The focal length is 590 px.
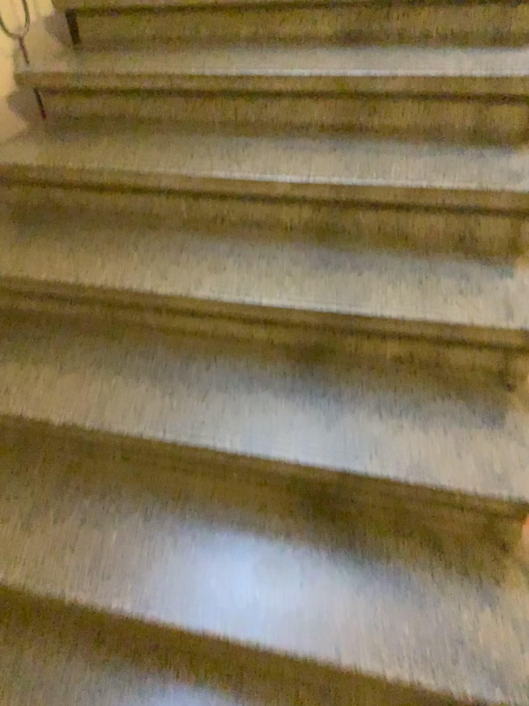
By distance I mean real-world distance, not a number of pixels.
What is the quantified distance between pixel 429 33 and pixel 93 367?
1346 millimetres

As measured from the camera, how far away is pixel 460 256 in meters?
1.44

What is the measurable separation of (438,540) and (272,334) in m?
0.58

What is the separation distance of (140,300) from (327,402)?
0.55 metres

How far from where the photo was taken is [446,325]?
1.26 meters

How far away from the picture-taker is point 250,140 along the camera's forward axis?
1694 millimetres

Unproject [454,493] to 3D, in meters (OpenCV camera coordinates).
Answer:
(0.36, 0.28, 1.11)

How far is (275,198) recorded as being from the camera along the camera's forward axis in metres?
1.55

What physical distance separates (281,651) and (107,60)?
69.9 inches

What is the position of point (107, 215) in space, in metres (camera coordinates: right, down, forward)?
(-0.45, -0.38, 1.72)

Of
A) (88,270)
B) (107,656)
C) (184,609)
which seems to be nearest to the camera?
(184,609)

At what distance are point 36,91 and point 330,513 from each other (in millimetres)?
1611

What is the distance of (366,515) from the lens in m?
1.26

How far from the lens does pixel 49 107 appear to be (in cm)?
191

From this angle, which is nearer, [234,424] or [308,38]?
[234,424]

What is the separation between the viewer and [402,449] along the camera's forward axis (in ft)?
3.88

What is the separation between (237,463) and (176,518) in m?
0.20

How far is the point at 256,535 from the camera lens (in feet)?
4.10

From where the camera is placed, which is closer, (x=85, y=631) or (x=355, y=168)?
(x=85, y=631)

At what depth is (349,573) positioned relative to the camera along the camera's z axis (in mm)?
1163

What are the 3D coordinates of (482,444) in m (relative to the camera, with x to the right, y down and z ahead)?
(0.44, 0.20, 1.18)

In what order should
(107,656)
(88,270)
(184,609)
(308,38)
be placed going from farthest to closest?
(308,38), (88,270), (107,656), (184,609)

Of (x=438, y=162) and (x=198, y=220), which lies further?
(x=198, y=220)
